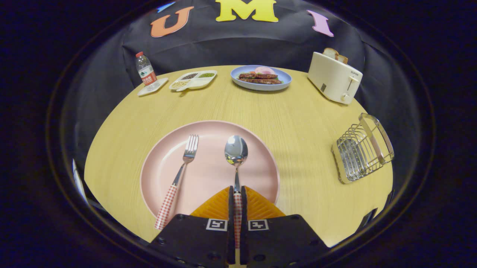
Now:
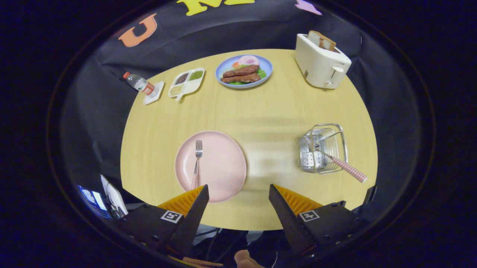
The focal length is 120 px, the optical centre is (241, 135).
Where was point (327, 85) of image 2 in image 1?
[344, 98]
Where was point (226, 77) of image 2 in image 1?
[243, 78]
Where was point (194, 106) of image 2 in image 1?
[197, 100]
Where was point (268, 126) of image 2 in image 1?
[295, 130]
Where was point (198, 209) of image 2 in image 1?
on the gripper
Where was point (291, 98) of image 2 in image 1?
[313, 107]
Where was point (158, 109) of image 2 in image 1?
[152, 100]
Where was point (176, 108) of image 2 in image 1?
[173, 100]
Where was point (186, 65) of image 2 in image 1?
[196, 69]
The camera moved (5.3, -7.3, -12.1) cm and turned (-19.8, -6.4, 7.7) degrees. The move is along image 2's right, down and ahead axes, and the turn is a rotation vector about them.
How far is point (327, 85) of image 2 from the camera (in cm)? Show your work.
Same point in image 1: (344, 98)
Lens distortion: too large to triangulate
Depth ≈ 27.8 cm
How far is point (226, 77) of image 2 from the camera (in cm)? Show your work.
Same point in image 1: (243, 78)
Lens distortion: too large to triangulate
Depth ≈ 35.8 cm
